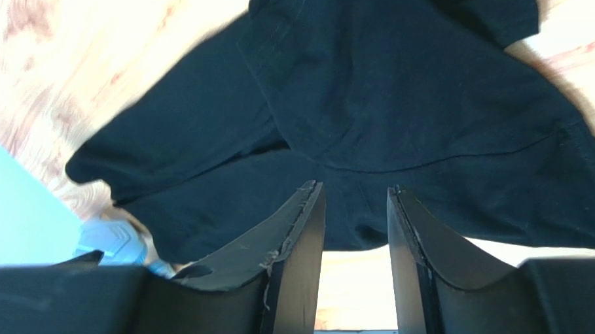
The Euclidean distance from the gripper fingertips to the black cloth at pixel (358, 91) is 16 cm.
